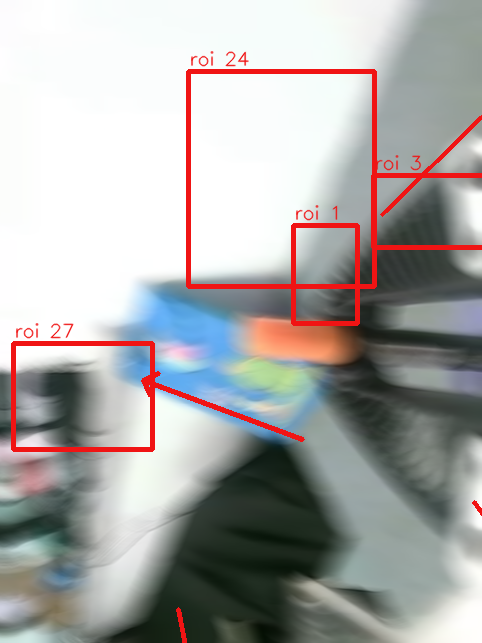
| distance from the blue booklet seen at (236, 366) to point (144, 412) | 298 mm. |
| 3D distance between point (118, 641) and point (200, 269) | 2212 mm. |
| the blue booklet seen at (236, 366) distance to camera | 637 mm. |
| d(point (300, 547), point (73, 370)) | 560 mm. |
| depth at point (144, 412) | 849 mm. |
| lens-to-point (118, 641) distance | 2078 mm. |
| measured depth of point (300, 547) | 901 mm. |
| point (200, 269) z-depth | 610 mm. |
